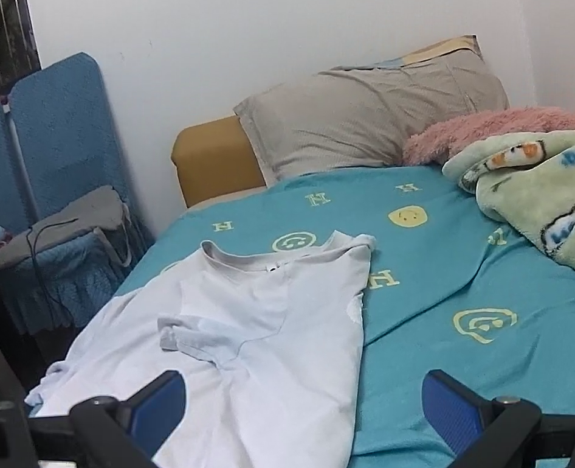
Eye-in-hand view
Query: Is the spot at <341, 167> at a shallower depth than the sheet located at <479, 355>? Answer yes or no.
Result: no
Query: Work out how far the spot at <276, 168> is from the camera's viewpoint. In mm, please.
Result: 1081 millimeters
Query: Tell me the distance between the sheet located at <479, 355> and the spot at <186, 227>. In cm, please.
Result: 69.7 centimeters
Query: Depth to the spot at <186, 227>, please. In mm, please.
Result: 959 millimeters
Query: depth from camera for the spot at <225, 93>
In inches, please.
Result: 49.5 inches
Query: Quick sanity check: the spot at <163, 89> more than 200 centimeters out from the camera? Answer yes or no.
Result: no
